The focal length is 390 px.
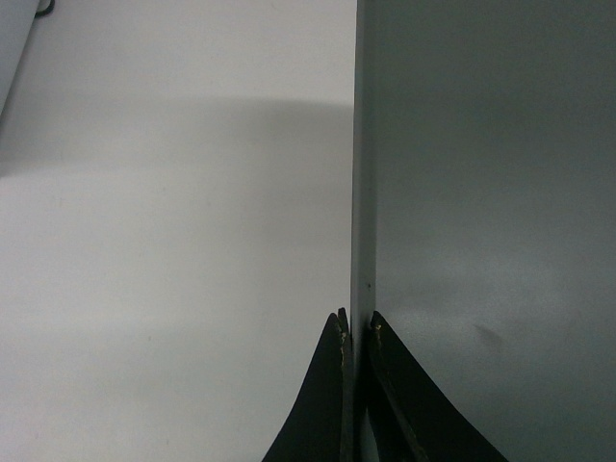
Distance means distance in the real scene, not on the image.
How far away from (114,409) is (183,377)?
40 millimetres

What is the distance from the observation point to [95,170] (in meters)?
0.279

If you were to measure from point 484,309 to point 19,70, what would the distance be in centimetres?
38.2

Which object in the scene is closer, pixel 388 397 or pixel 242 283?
pixel 388 397

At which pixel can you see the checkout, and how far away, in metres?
(173, 241), 0.260 metres

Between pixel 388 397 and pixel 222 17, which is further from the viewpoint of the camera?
pixel 222 17

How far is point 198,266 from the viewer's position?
0.255m

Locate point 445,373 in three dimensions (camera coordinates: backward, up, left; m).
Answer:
(-0.100, -0.035, -0.033)

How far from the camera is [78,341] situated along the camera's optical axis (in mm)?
230

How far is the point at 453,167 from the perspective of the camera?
122 mm

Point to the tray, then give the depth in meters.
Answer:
(481, 192), 0.119 meters

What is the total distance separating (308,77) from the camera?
33.5 centimetres

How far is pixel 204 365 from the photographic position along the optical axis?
0.756 ft

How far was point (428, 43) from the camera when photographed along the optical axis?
0.437ft

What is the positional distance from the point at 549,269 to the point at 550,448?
4.8cm

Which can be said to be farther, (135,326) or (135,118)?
(135,118)

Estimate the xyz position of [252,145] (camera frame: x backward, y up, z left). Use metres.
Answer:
(-0.301, 0.072, 0.050)

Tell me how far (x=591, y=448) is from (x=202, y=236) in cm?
22.8

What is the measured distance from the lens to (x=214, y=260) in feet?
0.844
